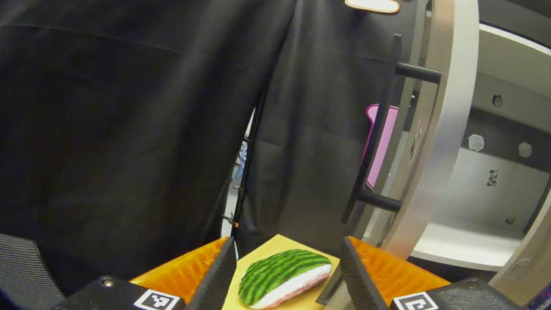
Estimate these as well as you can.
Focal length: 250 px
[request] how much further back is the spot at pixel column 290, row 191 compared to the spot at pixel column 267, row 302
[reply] About 36.9 cm.
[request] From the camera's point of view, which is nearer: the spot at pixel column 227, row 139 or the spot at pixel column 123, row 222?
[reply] The spot at pixel column 123, row 222 is nearer.
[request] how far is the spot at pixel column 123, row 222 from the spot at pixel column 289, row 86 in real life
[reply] ~61.1 cm
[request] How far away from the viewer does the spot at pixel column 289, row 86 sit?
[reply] It's 70.6 cm away.
